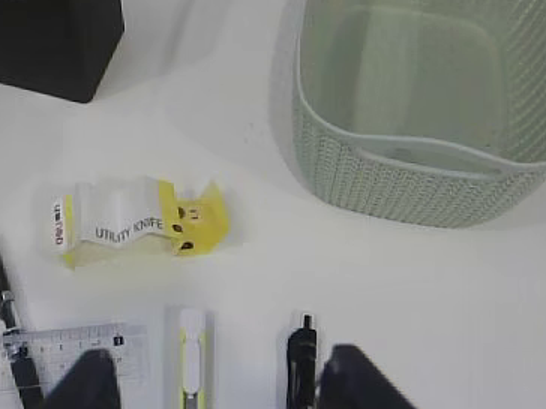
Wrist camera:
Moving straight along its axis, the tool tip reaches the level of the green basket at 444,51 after 16.3 in.
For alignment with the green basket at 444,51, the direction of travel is right.
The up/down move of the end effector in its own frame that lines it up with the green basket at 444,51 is 1.4 in down.
